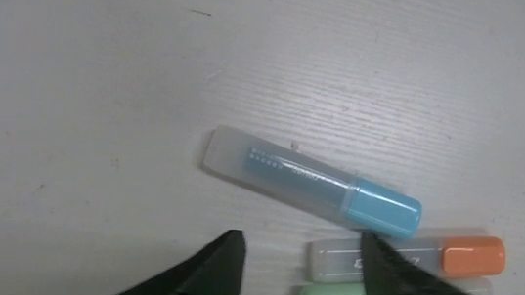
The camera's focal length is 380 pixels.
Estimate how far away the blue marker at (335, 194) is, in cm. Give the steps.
True size ≈ 11.5 cm
Endpoints: (210, 145), (417, 226)
Size in the image = sqrt((417 - 210)^2 + (226 - 145)^2) = 222 px
Depth = focal length * true size / size in the image = 380 * 11.5 / 222 = 19.7 cm
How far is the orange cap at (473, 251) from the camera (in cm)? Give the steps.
True size ≈ 2.3 cm
Endpoints: (473, 236), (473, 276)
Size in the image = 276 - 236 = 40 px
Depth = focal length * true size / size in the image = 380 * 2.3 / 40 = 21.8 cm
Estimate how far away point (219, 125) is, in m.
0.188
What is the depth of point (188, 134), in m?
0.192
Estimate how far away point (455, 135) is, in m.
0.230
